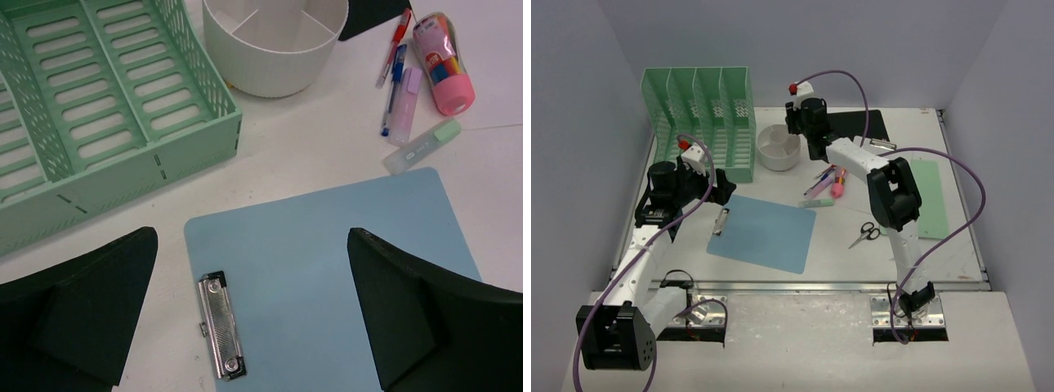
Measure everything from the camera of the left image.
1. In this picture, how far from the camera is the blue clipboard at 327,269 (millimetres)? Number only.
335
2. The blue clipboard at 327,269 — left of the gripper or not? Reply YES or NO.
NO
